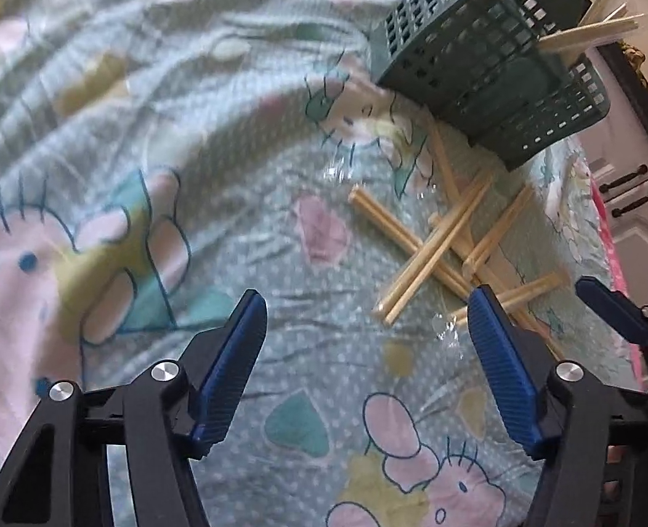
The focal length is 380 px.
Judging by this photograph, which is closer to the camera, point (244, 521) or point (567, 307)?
point (244, 521)

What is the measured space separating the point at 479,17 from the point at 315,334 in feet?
0.671

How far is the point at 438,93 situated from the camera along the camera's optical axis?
24.8 cm

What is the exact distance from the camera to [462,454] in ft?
0.587

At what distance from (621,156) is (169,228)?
865mm

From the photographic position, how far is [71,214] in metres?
0.115

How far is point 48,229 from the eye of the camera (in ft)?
0.356

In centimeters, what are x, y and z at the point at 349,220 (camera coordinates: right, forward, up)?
(1.3, 18.8, 2.1)

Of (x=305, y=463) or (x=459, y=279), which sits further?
(x=459, y=279)

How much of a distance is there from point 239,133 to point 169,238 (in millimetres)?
57

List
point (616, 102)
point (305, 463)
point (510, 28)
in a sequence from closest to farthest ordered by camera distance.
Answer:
point (305, 463), point (510, 28), point (616, 102)

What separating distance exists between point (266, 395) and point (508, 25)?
245 millimetres

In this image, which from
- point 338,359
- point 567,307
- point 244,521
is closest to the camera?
point 244,521

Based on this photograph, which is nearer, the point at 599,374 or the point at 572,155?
the point at 599,374

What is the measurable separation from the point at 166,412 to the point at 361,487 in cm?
11.1

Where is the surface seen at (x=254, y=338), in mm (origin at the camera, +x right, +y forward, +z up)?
(-20, 106, -21)

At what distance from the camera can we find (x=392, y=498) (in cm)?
14.9

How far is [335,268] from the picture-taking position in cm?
17.5

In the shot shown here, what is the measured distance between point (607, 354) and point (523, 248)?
194mm

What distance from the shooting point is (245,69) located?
0.594 feet

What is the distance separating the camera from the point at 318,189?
0.182m

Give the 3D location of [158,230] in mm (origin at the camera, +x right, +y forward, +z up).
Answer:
(-62, 132, 11)

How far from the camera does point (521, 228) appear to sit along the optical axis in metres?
0.292
